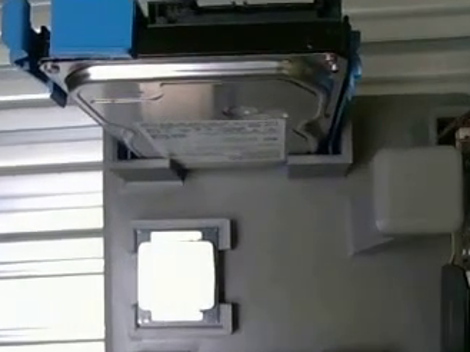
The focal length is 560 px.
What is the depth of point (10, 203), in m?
0.339
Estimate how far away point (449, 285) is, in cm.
27.6
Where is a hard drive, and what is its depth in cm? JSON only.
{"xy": [196, 86], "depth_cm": 18.9}
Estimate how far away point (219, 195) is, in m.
0.325
